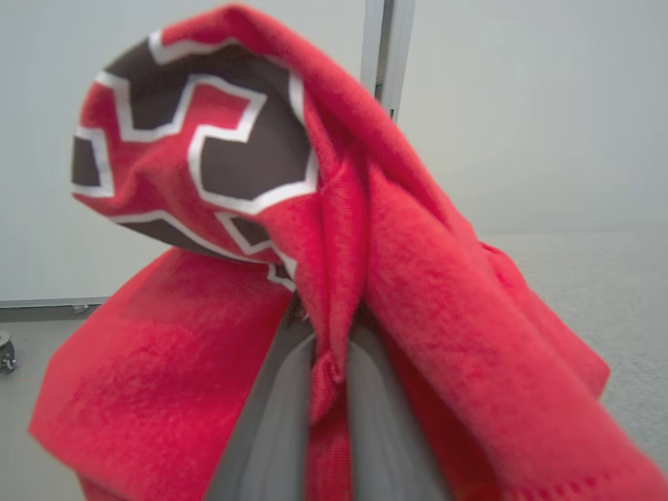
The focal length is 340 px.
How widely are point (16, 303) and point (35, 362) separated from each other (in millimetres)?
171

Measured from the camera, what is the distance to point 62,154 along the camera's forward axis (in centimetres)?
64.4

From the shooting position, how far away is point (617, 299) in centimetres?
37.6

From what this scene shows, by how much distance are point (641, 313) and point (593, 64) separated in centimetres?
63.7

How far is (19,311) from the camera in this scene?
34.32 inches

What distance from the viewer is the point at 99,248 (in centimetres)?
74.9

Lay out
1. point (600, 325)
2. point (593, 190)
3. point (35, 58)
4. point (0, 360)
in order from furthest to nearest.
point (593, 190)
point (0, 360)
point (35, 58)
point (600, 325)

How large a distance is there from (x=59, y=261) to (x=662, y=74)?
4.669 feet

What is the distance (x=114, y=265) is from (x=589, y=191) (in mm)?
1176

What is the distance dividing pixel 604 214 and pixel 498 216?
0.311 metres

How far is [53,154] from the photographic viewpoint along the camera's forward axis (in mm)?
644

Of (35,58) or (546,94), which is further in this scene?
(546,94)

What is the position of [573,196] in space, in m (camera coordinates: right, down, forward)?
(0.600, -0.135, 0.890)

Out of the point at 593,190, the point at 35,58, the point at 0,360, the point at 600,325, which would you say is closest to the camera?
the point at 600,325

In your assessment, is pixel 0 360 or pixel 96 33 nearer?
pixel 96 33

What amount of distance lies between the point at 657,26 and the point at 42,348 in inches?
60.50

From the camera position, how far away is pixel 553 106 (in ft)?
2.537

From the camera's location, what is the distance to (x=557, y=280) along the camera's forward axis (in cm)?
41.2

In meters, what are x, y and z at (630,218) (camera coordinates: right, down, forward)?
(0.804, -0.088, 0.951)

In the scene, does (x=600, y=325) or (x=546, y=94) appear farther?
(x=546, y=94)

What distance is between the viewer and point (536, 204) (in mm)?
881

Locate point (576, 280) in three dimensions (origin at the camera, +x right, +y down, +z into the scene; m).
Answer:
(0.285, 0.035, 0.409)

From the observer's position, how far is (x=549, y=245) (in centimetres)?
49.9
